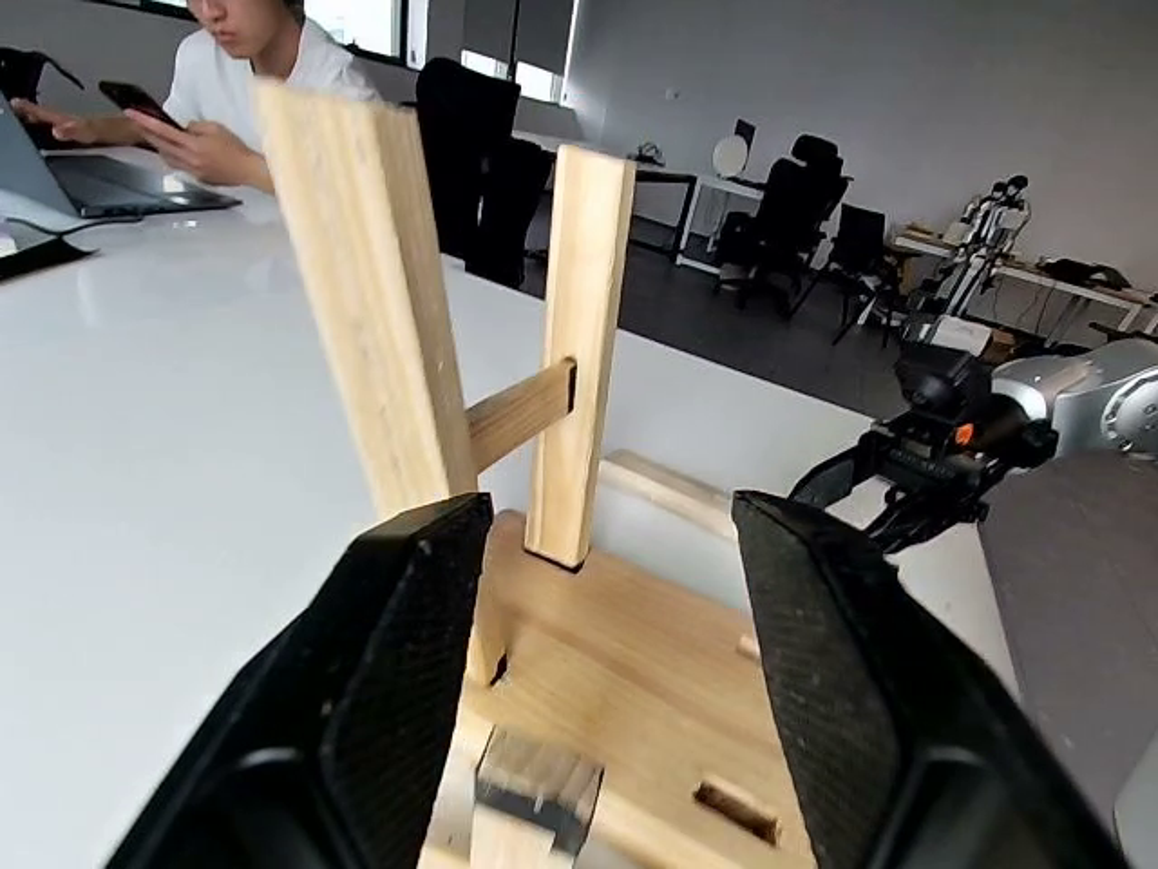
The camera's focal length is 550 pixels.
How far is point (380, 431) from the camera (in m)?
0.173
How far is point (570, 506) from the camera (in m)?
0.311
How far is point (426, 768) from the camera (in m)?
0.070
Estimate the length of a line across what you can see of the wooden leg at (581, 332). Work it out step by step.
Actual size: about 21.3 cm
Edge pixels: (562, 563), (596, 155)
Size in pixels = sqrt((596 - 562)^2 + (563 - 155)^2) = 409 px
